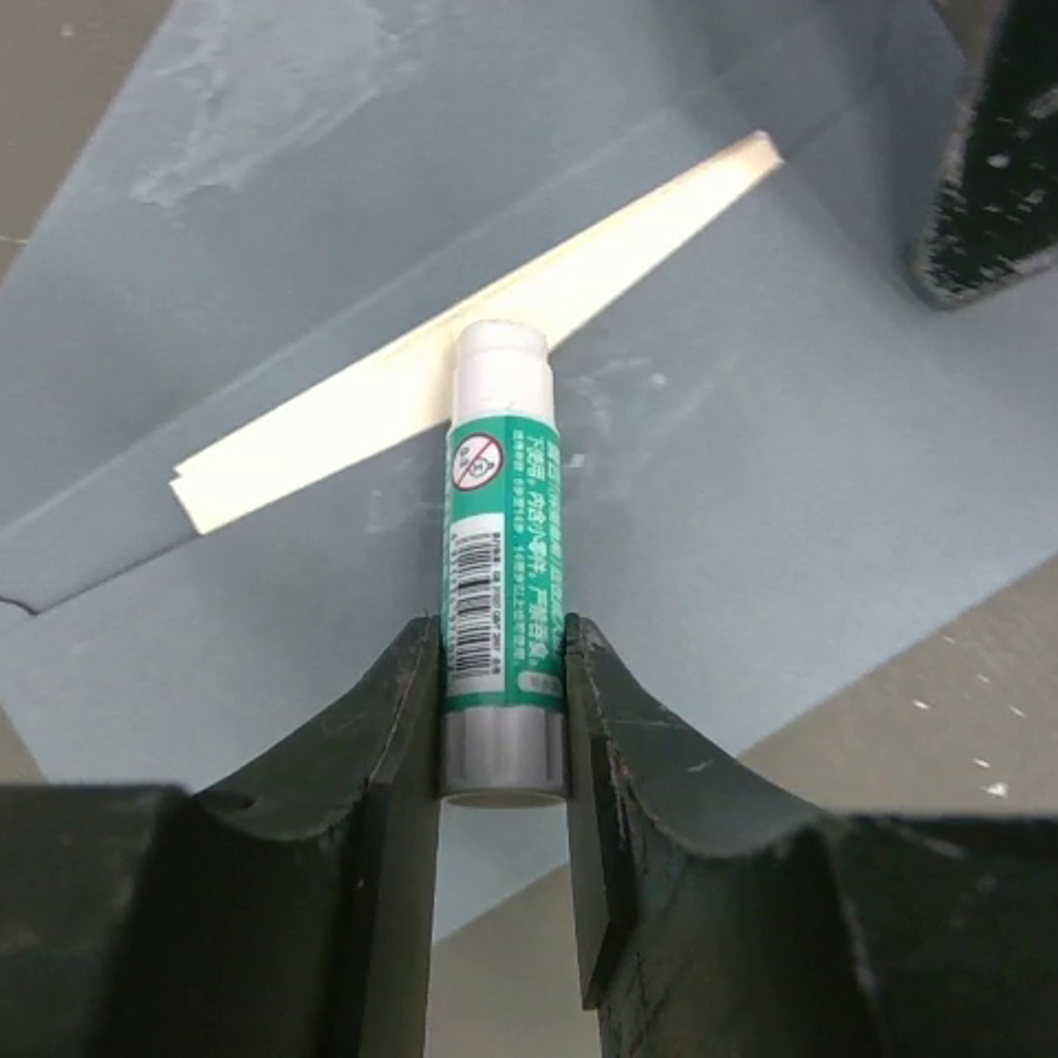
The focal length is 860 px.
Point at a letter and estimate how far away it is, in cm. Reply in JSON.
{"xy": [444, 353], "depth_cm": 16.2}
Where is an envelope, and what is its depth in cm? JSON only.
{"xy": [840, 486], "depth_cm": 16.1}
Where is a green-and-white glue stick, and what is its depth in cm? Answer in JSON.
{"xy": [501, 583], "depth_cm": 12.8}
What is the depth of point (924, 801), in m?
0.163
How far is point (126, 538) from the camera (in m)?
0.163
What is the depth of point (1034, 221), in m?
0.136
